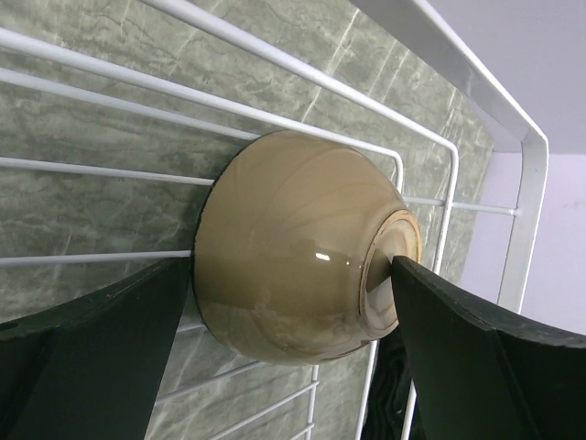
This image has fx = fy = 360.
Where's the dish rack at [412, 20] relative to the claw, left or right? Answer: right
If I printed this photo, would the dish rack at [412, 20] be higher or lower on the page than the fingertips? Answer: Higher.
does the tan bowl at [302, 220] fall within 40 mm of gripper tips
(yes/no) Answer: Yes.
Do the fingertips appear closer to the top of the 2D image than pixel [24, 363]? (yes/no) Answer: Yes.
